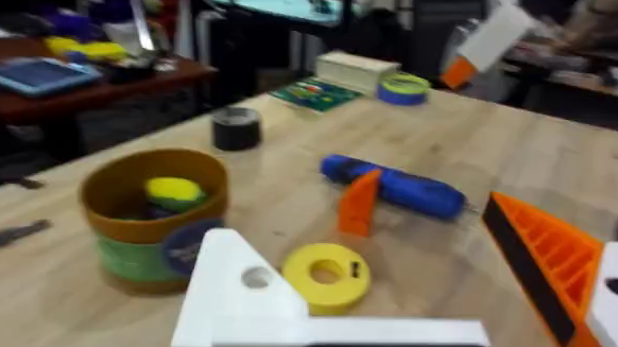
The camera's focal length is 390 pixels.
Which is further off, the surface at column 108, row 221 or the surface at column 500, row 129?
surface at column 500, row 129
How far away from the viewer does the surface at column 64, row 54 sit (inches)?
56
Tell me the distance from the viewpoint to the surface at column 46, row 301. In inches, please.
14
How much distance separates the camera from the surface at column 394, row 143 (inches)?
28
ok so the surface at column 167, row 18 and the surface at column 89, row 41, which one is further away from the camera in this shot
surface at column 167, row 18
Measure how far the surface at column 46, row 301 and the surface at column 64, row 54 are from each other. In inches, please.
54
